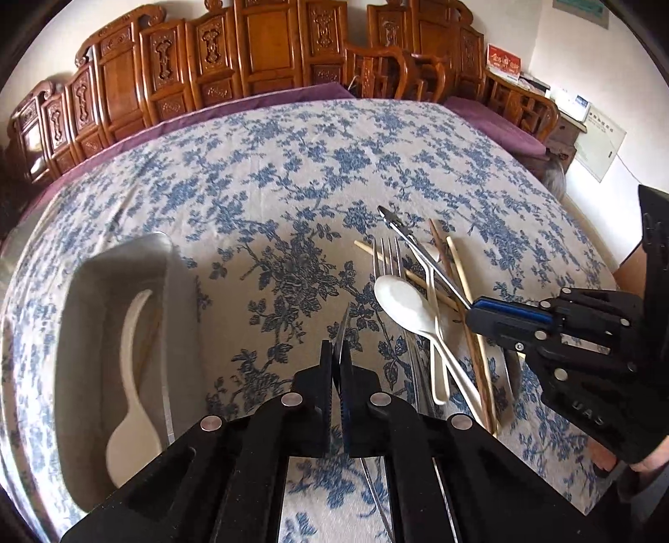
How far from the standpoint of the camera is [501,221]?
0.880 feet

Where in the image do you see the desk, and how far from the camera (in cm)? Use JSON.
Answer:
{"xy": [319, 166], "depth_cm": 31.2}

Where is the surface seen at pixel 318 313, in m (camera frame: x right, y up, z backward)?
(-0.012, -0.031, -0.193)

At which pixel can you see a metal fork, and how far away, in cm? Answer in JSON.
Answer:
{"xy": [389, 254], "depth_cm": 22.7}

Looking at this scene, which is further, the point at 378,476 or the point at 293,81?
the point at 293,81

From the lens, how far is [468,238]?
24.5cm

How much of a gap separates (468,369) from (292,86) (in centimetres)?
120.0

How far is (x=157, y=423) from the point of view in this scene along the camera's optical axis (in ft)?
0.435

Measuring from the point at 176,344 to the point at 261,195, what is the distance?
0.193 meters

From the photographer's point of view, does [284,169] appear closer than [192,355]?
No

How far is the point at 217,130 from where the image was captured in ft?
1.332

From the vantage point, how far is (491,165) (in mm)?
357

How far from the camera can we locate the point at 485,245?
0.790ft

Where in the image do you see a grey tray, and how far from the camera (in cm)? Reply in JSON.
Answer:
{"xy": [184, 309], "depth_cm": 16.0}

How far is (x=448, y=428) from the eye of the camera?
0.200ft

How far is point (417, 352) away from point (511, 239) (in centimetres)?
19.1

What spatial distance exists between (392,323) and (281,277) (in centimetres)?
9.7

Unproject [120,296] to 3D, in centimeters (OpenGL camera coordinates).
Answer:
(-20.7, -2.1, -18.8)

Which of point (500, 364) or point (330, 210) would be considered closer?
point (500, 364)

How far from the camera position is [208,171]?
0.313 meters
